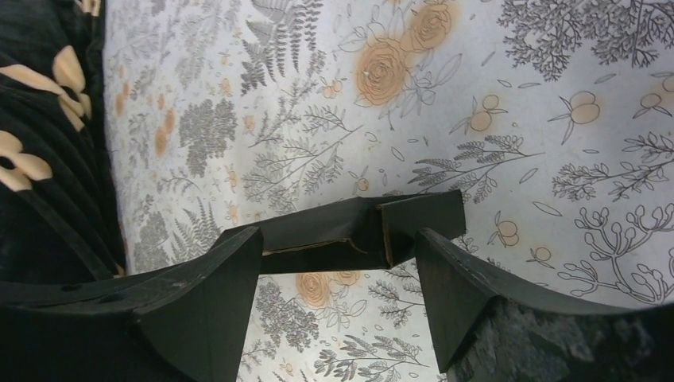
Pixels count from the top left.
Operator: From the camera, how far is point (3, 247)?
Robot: roughly 48.3 cm
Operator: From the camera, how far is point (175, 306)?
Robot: roughly 7.3 cm
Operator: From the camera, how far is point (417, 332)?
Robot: roughly 22.1 cm
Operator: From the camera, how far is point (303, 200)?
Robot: roughly 28.6 cm
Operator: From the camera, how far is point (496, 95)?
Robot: roughly 18.2 cm
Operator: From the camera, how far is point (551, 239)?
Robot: roughly 16.9 cm
